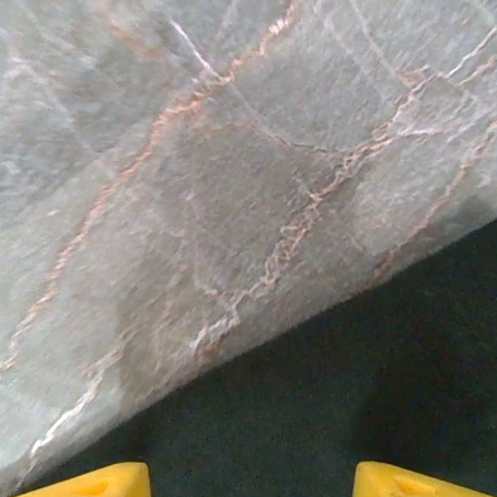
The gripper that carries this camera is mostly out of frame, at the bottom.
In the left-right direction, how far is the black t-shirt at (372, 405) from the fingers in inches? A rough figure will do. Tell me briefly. Maybe 1 inch right.
